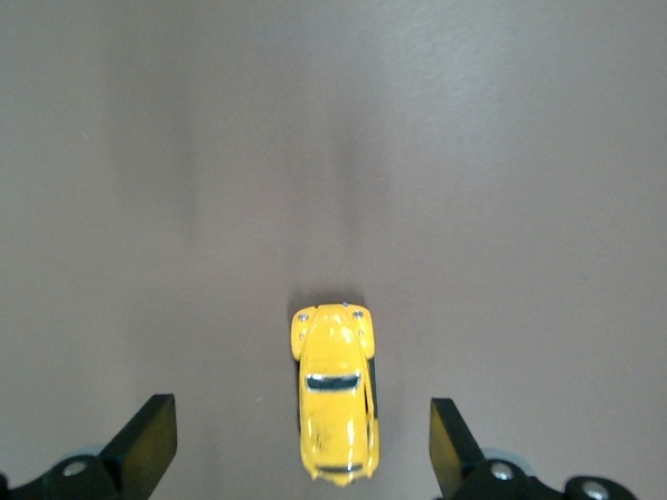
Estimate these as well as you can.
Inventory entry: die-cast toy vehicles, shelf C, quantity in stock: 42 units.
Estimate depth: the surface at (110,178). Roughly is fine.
0.26 m
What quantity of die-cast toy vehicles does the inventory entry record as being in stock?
42 units.
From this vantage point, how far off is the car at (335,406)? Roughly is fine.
0.23 m
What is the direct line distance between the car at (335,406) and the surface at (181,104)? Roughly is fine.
0.19 m
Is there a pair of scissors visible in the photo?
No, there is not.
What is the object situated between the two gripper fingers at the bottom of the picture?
A yellow toy car.
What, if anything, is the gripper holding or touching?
The gripper is not holding or touching any object.
